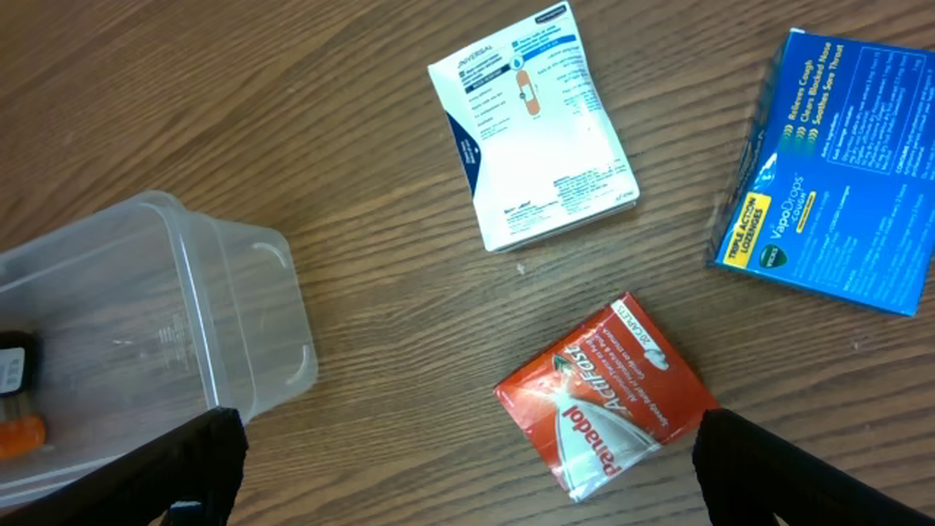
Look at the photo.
Would the horizontal pixel coordinate of the centre be smaller than that of the blue box seen at [823, 228]? Return JSON.
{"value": "yes"}
With the camera held level facing north, which way from centre lies the container seen at [154, 294], west or east? Return JSON.
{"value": "west"}
Cutting the print down the middle and keeping only the right piece, would you still have most of the blue box seen at [823, 228]? Return JSON.
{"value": "yes"}
